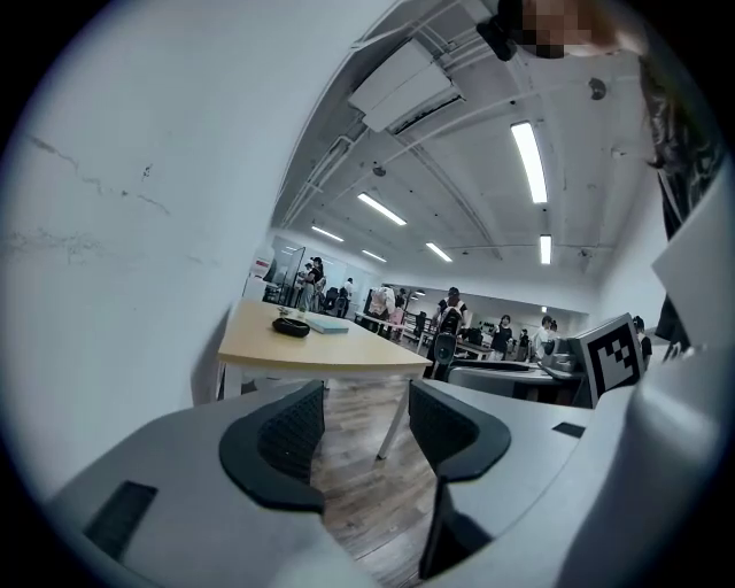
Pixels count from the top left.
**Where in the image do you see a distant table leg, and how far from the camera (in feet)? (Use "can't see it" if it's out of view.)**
(394, 426), 3.2 feet

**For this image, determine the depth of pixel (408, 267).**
I'd estimate 18.5 feet.

